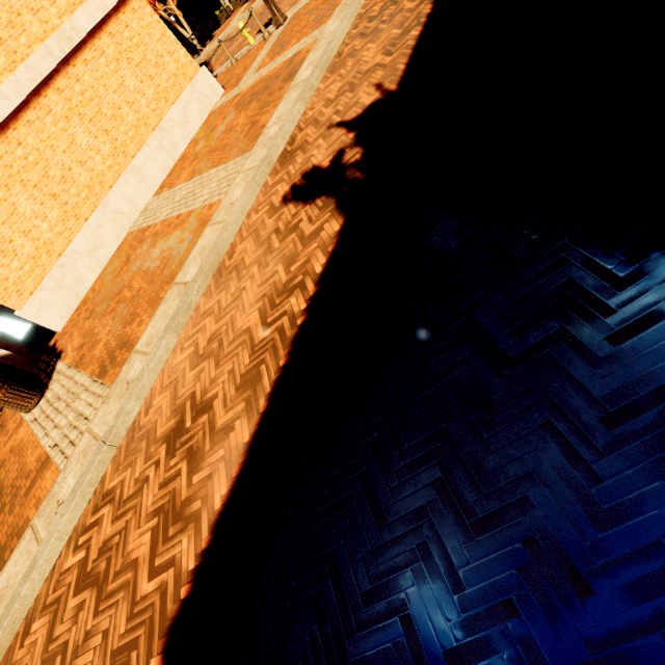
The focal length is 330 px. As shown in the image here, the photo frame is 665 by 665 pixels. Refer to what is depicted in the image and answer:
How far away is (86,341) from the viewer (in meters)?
6.81

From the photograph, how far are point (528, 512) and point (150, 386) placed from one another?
4548 mm

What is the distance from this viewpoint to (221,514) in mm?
2828

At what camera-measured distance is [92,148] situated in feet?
28.9

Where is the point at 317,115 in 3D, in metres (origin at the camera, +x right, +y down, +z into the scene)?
(-0.27, -3.84, 5.89)

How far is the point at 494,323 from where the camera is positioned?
2.28 metres

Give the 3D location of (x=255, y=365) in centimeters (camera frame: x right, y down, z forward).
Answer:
(-82, 35, 354)

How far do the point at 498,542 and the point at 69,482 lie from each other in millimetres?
5077

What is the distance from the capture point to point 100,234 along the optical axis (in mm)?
8961

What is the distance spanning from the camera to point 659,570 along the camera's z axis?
1381 millimetres

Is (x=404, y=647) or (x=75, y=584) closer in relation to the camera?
(x=404, y=647)

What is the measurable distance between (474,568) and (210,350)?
349 cm

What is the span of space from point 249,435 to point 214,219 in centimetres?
430

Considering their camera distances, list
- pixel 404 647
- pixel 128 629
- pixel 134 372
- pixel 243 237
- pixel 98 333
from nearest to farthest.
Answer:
pixel 404 647 < pixel 128 629 < pixel 134 372 < pixel 243 237 < pixel 98 333

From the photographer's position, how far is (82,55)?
8516 mm

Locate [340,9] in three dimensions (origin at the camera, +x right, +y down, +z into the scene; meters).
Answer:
(0.18, -7.61, 7.85)

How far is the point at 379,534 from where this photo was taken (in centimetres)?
205

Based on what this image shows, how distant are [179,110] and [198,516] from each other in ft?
38.8

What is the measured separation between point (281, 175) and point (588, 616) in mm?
5967

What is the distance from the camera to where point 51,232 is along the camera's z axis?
27.1 ft

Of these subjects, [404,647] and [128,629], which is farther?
[128,629]

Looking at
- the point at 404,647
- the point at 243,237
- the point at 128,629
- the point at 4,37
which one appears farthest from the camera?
the point at 4,37

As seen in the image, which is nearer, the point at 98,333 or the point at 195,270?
the point at 195,270
